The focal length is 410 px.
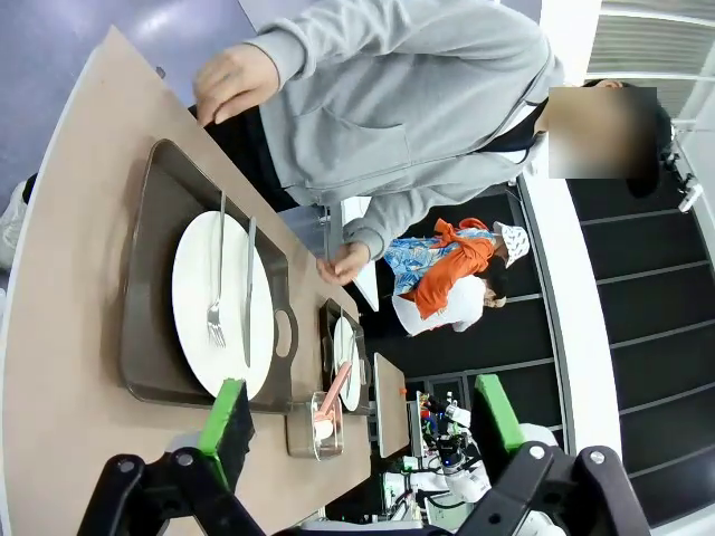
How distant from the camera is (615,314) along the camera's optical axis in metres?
3.48

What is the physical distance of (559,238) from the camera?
12.627 feet

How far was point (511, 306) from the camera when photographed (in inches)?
158.13

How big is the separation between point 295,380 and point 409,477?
163.4 cm

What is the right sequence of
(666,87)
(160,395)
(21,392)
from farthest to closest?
(666,87) > (160,395) > (21,392)

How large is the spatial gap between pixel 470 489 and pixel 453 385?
2943 mm

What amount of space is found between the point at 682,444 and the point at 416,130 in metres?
4.34

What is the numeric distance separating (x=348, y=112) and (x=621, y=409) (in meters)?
3.97

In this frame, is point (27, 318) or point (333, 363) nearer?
point (27, 318)

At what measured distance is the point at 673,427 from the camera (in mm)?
2980

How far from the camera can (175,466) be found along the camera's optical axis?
0.09 m

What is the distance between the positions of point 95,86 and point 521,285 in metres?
4.23

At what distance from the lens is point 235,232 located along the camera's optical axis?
58.7cm

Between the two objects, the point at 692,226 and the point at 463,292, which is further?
the point at 692,226

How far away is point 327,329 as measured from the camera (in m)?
0.96

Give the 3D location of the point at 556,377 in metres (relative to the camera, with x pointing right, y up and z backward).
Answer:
(2.020, -1.050, -3.672)

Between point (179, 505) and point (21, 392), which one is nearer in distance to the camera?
point (179, 505)

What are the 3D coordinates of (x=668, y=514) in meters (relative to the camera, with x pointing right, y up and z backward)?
(3.207, -2.472, -2.720)

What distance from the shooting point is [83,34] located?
3.760ft

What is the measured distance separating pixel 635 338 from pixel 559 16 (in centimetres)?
305.4

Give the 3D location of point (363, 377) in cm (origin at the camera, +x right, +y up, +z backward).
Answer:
(2.1, -32.3, -123.2)

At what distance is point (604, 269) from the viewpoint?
3.63 m

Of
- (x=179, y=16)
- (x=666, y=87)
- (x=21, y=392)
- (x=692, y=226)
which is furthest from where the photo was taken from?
(x=692, y=226)
